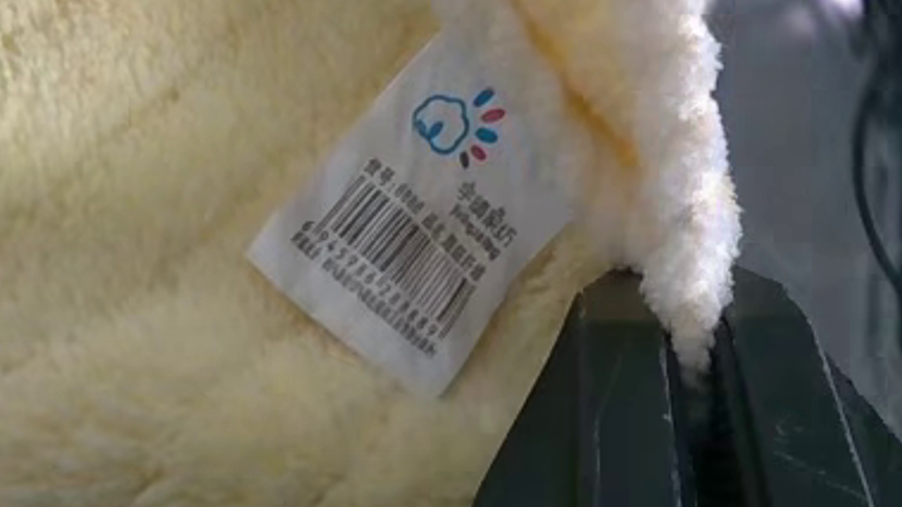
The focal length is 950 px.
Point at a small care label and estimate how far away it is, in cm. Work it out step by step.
Position in the image: (405, 241)
Endpoints: (332, 332), (518, 122)
Size in pixels = √((518 - 332)² + (332 - 122)²) = 281 px
True size ≈ 3.1 cm
Distance = focal length · true size / size in pixels = 950 · 3.1 / 281 = 10.5 cm
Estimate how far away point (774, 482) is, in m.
0.065
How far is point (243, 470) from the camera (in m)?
0.095
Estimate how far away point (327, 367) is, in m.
0.101
